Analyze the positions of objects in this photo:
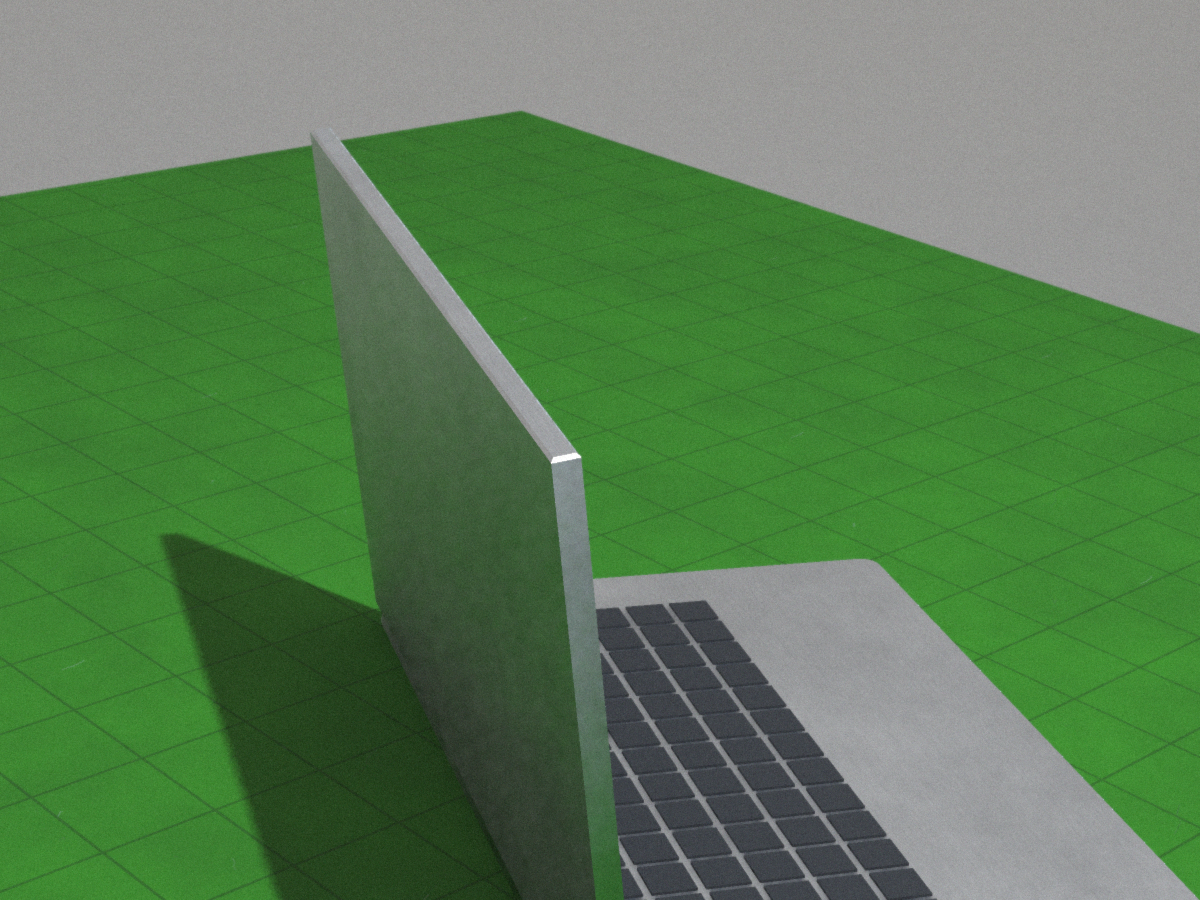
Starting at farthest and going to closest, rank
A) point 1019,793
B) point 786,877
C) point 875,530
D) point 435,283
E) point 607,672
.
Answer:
point 875,530 → point 607,672 → point 1019,793 → point 786,877 → point 435,283

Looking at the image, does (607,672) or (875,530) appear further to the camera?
(875,530)

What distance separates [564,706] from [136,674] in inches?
12.64

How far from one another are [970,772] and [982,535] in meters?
0.248

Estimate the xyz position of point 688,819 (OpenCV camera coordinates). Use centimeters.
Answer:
(3.1, 12.8, 81.9)

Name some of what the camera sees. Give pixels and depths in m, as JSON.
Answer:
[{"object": "laptop", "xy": [704, 671], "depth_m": 0.923}]

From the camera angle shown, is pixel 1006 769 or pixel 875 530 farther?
pixel 875 530

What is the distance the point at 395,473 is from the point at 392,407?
0.033 metres

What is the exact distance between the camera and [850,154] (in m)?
4.228

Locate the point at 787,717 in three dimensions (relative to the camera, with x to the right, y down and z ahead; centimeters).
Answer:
(7.1, 10.1, 89.3)

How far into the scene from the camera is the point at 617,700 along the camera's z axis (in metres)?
0.897

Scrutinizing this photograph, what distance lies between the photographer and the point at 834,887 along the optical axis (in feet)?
2.575

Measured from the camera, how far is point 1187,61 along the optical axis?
514.8cm

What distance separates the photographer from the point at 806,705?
0.905 metres

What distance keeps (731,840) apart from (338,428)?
1.390 ft

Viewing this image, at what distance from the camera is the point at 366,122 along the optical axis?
422.3cm

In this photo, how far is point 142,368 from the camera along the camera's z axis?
4.031ft

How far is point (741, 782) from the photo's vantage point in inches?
33.36
